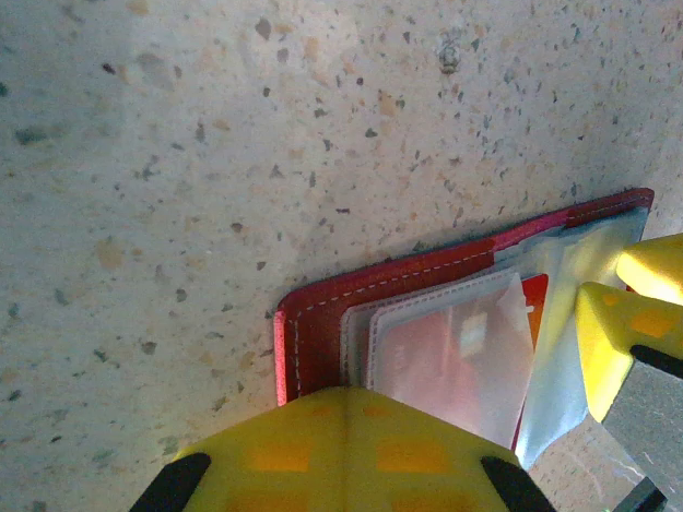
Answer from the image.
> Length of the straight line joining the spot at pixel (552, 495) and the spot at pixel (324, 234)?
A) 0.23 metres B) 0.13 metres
A
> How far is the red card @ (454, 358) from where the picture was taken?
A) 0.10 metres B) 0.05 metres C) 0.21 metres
A
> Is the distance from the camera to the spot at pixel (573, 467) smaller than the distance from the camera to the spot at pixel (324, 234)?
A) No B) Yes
A
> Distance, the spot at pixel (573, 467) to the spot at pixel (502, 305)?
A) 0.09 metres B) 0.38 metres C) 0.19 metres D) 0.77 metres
C
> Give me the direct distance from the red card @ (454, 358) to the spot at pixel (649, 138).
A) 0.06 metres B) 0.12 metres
B
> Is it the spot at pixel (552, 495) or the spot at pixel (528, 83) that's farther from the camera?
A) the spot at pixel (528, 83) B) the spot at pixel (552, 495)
B
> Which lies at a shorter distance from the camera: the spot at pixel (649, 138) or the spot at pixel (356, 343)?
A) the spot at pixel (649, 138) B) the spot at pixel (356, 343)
B
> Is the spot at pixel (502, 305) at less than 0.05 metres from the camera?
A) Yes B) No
B
